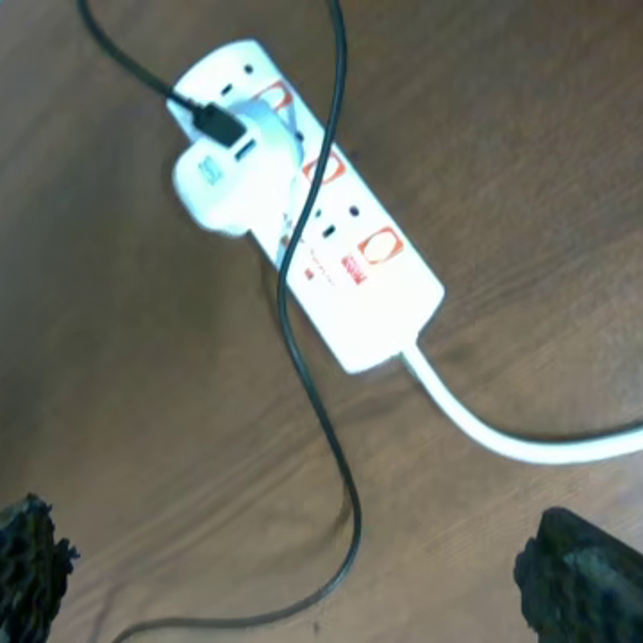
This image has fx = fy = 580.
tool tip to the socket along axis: 0.219 metres
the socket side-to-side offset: 0.034 metres right
